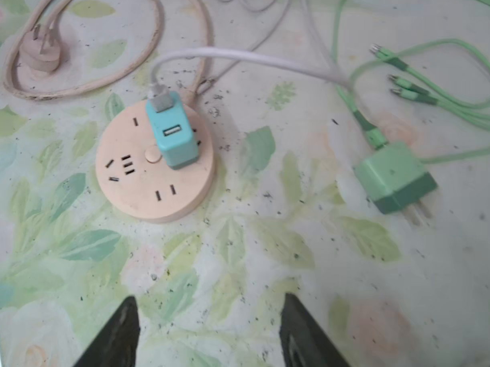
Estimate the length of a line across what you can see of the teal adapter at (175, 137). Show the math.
Actual size ≈ 4.5 cm
Edges: (164, 109), (186, 165)
Apparent size = √((186 − 164)² + (165 − 109)²) = 60 px
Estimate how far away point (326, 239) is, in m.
0.227
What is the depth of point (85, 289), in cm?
22.8
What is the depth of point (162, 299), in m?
0.222
